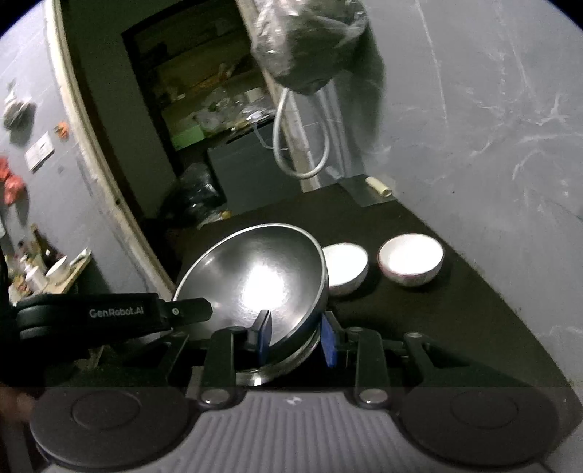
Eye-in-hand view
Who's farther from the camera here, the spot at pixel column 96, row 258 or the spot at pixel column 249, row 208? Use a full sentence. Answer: Comparing how far the spot at pixel column 96, row 258 and the spot at pixel column 249, row 208 are from the camera, the farther is the spot at pixel column 249, row 208.
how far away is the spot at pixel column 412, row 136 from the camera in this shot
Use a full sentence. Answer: From the viewpoint of this photo, the spot at pixel column 412, row 136 is 0.36m away.
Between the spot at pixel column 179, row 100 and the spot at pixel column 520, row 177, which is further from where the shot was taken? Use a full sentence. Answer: Of the spot at pixel column 520, row 177 and the spot at pixel column 179, row 100, the one with the larger depth is the spot at pixel column 179, row 100.
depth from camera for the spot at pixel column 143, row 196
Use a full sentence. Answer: Seen from the camera, the spot at pixel column 143, row 196 lies at a depth of 1.70m.
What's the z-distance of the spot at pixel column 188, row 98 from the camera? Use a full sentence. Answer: The z-distance from the camera to the spot at pixel column 188, row 98 is 1.71m.
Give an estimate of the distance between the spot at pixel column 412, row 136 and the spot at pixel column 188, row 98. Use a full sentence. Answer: The distance of the spot at pixel column 412, row 136 from the spot at pixel column 188, row 98 is about 1.96m.
